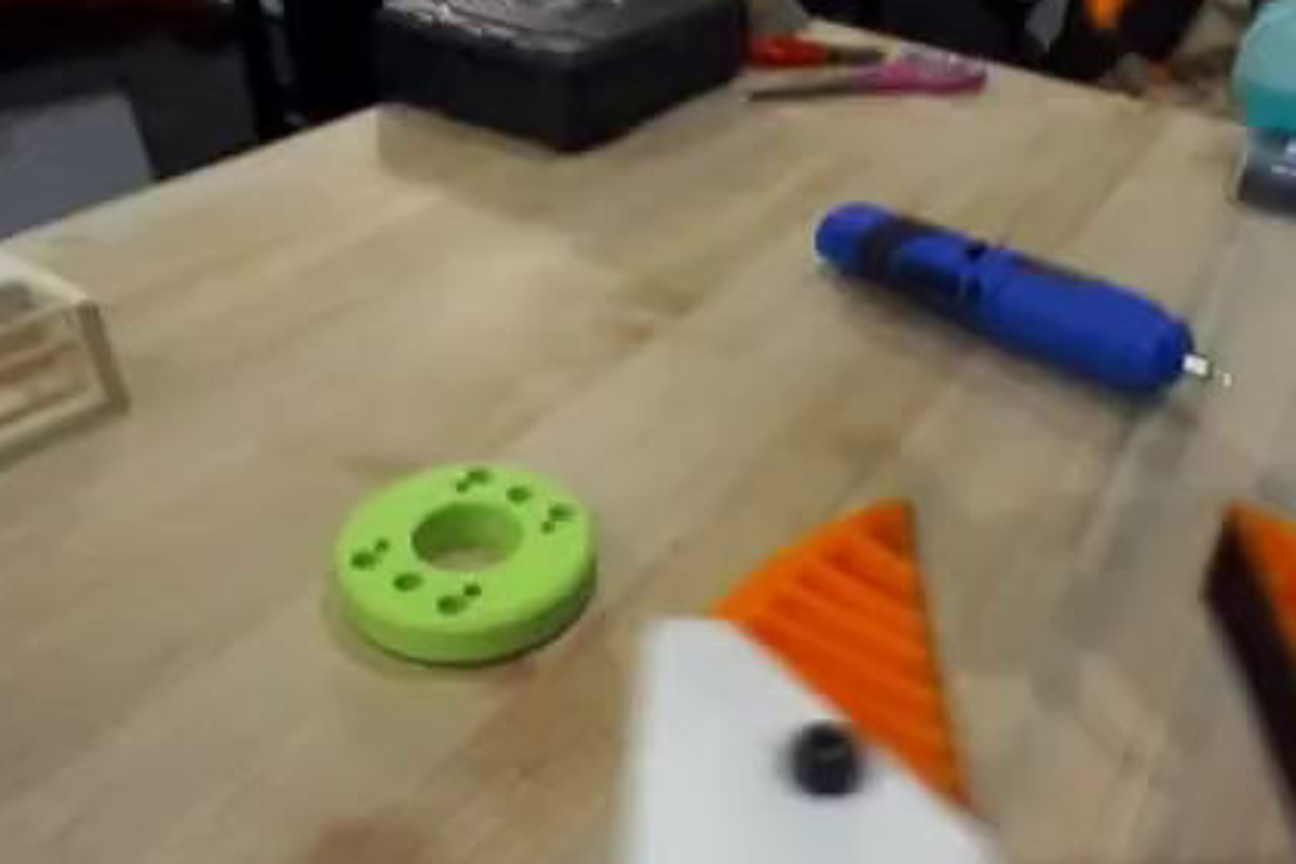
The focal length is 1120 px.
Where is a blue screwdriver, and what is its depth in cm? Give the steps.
Position in the image: (1004, 294)
Opposite edges: (818, 220), (1205, 375)
Span in pixels = sqrt((1205 - 818)^2 + (375 - 220)^2) = 417 px
Physical span ≈ 21.6 cm
Depth = focal length * physical span / span in pixels = 1120 * 21.6 / 417 = 58.0 cm
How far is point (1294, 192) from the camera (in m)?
0.747
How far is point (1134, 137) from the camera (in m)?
0.843
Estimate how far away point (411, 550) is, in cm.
38.8
